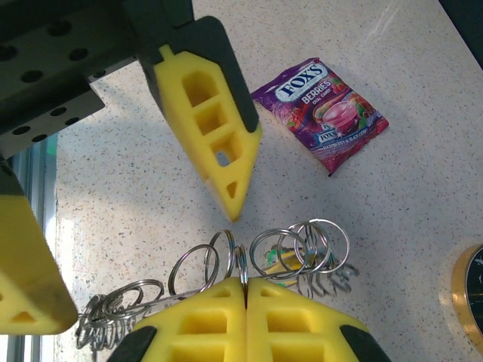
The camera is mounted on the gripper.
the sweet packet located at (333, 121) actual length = 6.4 inches
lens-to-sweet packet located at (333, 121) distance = 15.8 inches
